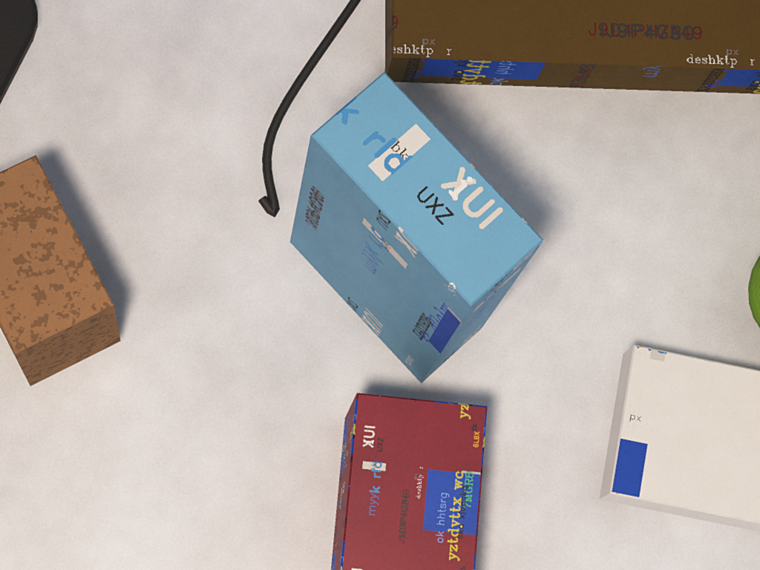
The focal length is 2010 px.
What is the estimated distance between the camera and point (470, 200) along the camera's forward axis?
2.618 ft

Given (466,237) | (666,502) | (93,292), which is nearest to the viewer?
(466,237)

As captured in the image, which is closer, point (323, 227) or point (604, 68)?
point (323, 227)

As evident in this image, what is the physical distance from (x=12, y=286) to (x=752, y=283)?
0.348 metres

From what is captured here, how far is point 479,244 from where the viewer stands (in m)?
0.794

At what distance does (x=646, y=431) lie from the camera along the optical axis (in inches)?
37.05

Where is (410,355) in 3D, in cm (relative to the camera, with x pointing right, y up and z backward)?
(1.4, -3.3, -93.8)

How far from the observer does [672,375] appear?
94.8 cm

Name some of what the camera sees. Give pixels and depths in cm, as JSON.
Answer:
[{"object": "box", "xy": [47, 279], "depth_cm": 87.2}]

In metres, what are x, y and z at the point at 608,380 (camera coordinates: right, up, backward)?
(0.110, -0.046, -0.972)

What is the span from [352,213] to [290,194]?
148 mm

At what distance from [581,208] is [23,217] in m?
0.279

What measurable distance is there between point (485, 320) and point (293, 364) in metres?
0.094

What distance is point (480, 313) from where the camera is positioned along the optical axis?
2.859 feet

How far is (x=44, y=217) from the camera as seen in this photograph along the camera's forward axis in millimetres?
878

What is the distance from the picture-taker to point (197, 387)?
95.3cm

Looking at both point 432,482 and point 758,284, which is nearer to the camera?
point 432,482

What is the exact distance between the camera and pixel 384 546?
2.858 feet
